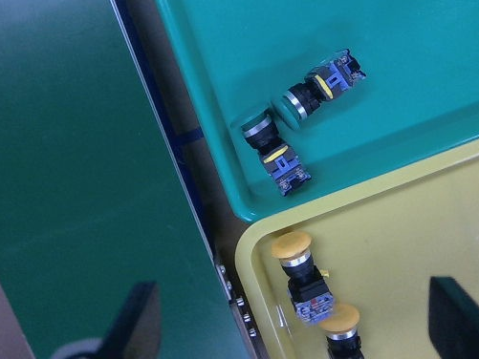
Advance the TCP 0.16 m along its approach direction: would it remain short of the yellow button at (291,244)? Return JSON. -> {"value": true}
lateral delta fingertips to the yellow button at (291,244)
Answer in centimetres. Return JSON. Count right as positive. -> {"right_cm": 1.7}
